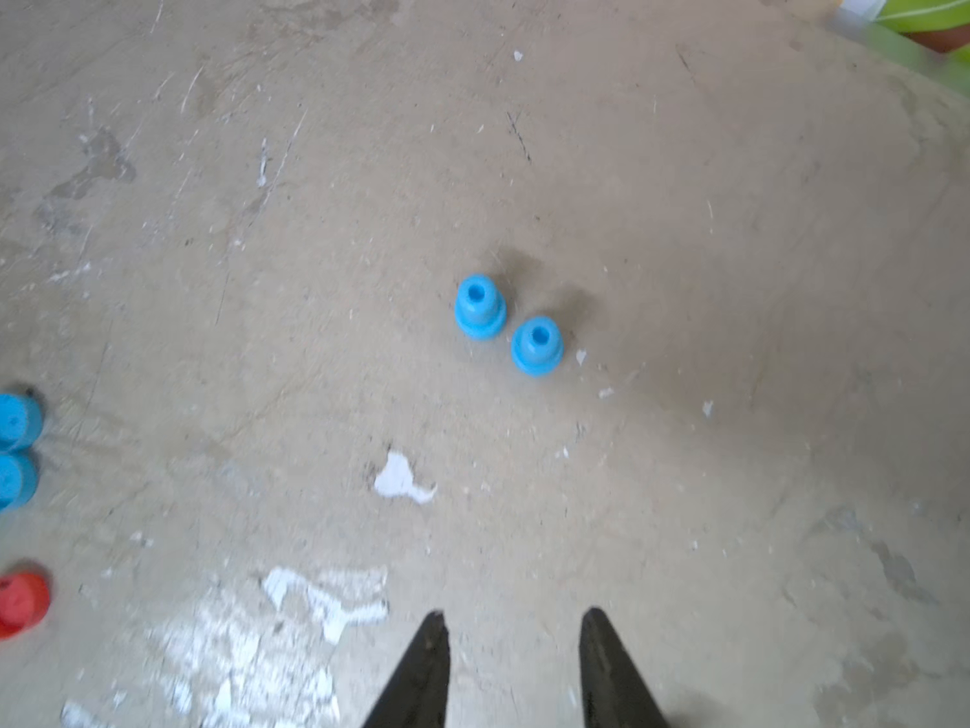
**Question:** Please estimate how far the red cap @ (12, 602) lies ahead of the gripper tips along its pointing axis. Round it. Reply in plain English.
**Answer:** The along-axis distance from the fingertips to the red cap @ (12, 602) works out to 8 cm.

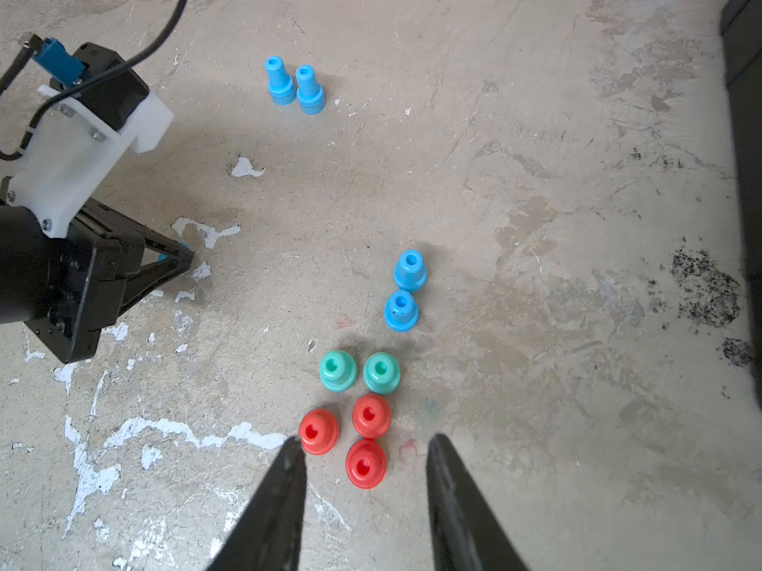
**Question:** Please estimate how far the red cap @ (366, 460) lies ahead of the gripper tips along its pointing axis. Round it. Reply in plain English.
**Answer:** The along-axis distance from the fingertips to the red cap @ (366, 460) works out to 8 cm.

